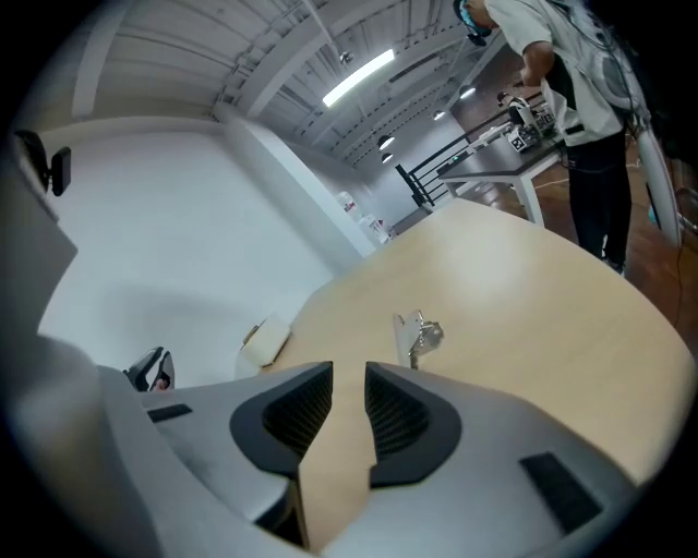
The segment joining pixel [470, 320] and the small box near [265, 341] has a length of 24.4 in.
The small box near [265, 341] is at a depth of 21.8 in.
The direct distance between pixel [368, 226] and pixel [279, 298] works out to 55.8 in.
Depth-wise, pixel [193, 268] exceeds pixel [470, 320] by 14.8 in.
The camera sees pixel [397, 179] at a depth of 177.6 in.
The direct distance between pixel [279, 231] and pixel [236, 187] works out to 17.7 in.
